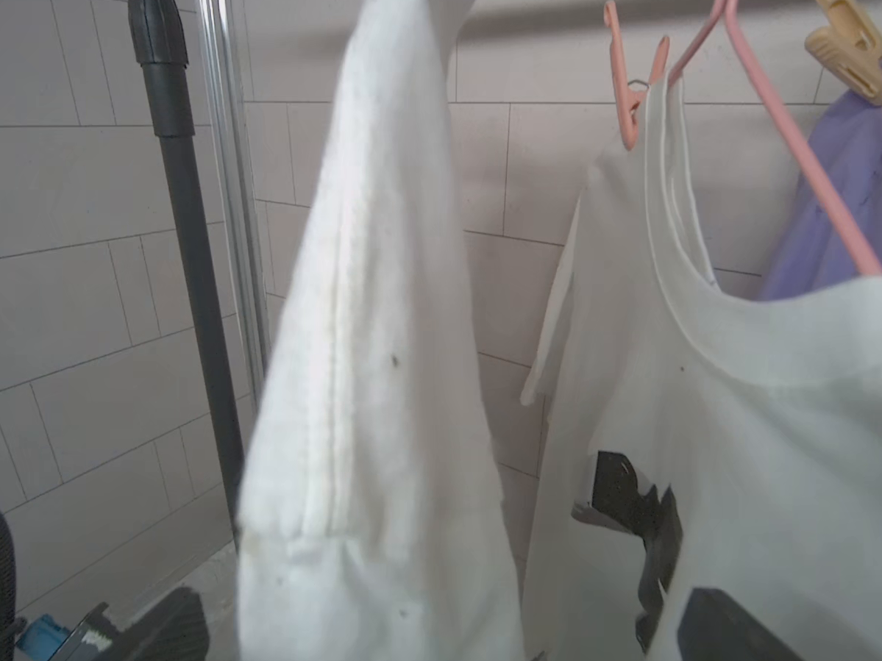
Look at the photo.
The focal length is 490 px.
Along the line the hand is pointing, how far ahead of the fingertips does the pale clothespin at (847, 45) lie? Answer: About 22.9 cm
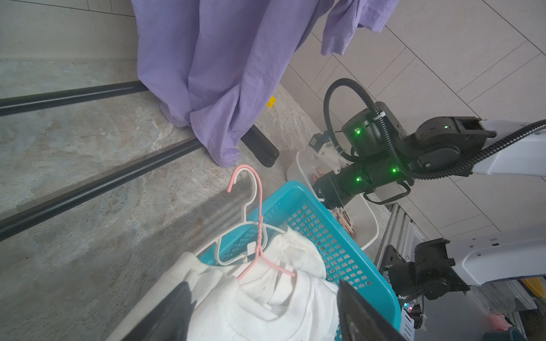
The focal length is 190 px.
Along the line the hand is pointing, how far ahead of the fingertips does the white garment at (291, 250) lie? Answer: About 16.0 cm
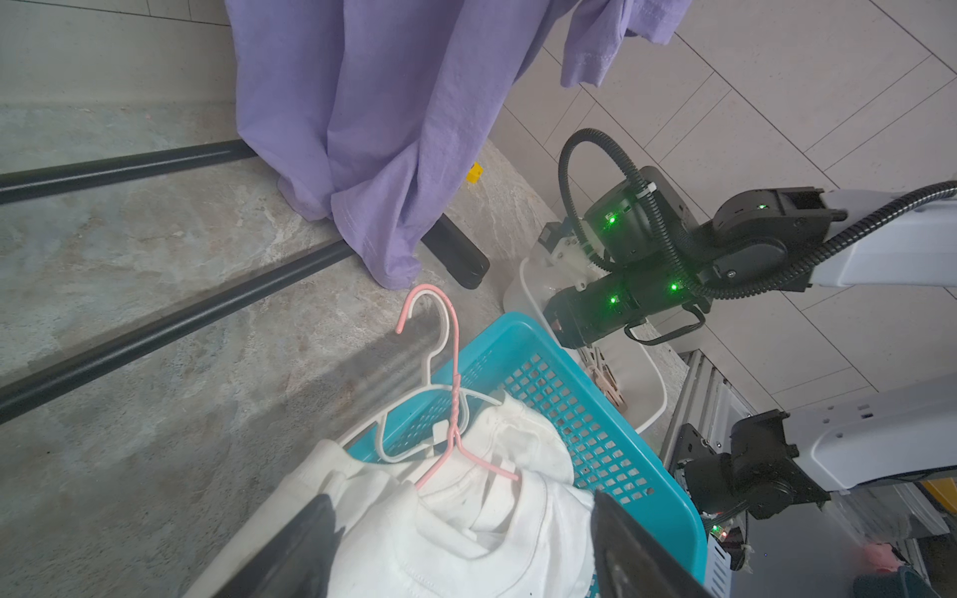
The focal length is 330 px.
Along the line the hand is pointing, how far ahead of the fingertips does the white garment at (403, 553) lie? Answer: About 4.0 cm
